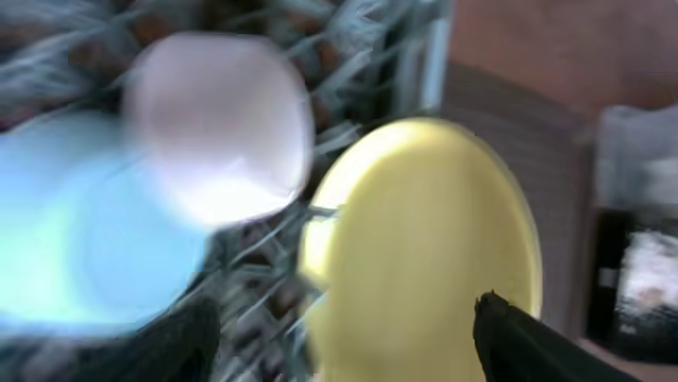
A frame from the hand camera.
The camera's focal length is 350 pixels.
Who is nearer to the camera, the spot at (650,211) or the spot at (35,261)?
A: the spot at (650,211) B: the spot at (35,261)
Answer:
B: the spot at (35,261)
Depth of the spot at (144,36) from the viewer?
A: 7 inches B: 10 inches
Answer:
B: 10 inches
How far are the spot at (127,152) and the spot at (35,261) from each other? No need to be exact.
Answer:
2 inches
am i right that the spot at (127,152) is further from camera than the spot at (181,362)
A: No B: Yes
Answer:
B: Yes
